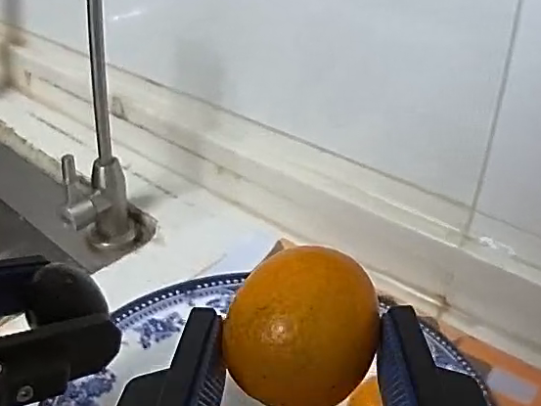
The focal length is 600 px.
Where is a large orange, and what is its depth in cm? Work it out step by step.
Location: (299, 334)
Opposite edges: (265, 404), (340, 254)
Size in pixels = sqrt((340 - 265)**2 + (404 - 254)**2) = 168 px
Actual size ~ 3.2 cm
Distance = focal length * actual size / size in pixels = 600 * 3.2 / 168 = 11.4 cm
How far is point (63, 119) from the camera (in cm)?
53.9
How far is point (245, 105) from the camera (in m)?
0.422
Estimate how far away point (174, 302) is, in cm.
32.2
